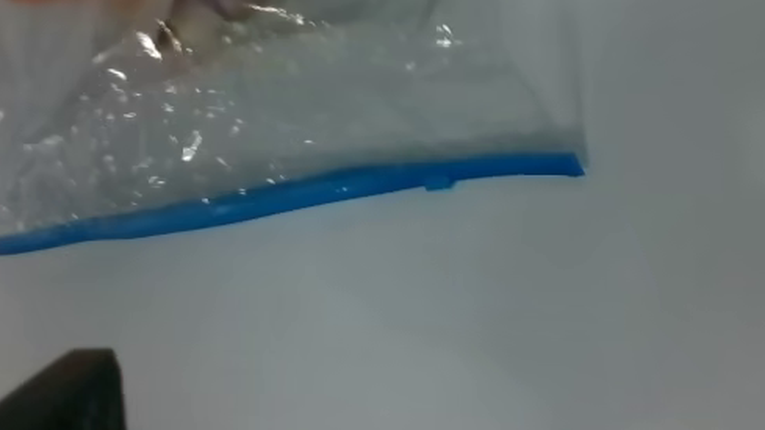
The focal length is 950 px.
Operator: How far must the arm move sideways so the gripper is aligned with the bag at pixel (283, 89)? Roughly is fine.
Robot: 5 centimeters to the left.
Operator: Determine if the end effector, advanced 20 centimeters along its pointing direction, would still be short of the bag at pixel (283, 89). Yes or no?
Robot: Yes.
